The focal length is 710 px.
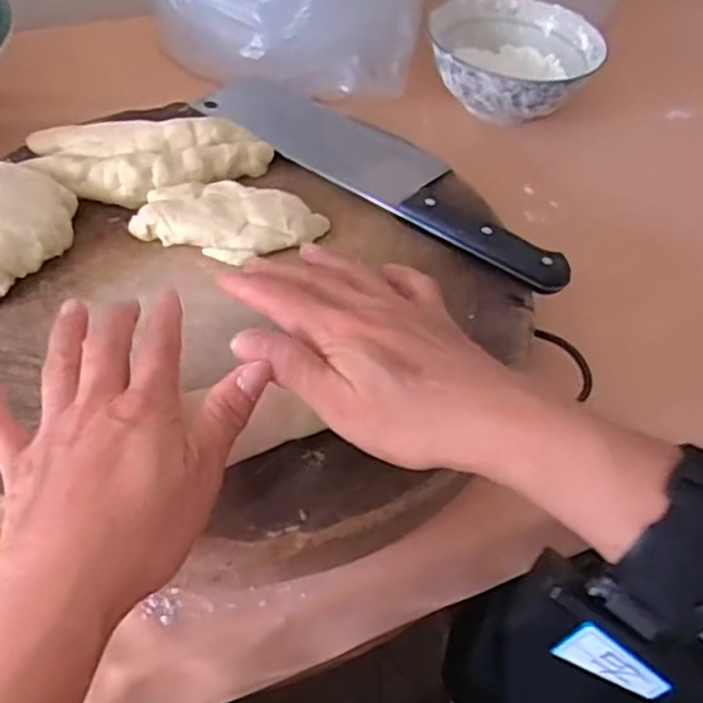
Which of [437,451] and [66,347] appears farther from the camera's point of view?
[66,347]

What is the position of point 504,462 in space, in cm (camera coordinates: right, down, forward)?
(5.8, 4.2, 26.9)

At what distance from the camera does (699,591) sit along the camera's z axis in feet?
0.783

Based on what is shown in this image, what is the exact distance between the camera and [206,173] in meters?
0.453

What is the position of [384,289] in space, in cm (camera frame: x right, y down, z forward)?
(1.6, -2.9, 33.7)

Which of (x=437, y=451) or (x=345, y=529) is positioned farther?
(x=345, y=529)

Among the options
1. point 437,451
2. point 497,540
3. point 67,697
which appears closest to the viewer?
point 67,697

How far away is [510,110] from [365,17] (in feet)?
0.467

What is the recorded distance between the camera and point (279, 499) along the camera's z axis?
325 mm

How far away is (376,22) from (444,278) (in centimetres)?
28.7

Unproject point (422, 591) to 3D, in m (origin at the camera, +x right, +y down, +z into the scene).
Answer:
(0.039, 0.131, 0.386)

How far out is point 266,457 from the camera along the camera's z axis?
336 mm

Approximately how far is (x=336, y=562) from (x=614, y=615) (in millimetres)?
123

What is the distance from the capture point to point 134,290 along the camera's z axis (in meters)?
0.400

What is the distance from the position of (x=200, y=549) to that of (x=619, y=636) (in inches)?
7.00

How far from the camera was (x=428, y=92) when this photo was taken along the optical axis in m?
0.622

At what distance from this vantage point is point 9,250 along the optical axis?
38.0 centimetres

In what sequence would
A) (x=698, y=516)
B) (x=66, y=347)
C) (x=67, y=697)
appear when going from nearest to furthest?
(x=67, y=697) < (x=698, y=516) < (x=66, y=347)

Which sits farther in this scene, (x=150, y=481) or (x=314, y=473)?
(x=314, y=473)

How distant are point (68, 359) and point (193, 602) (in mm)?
126

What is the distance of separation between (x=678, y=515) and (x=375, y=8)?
1.617 feet

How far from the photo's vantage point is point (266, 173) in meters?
0.480

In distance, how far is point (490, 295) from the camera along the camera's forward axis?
421 mm
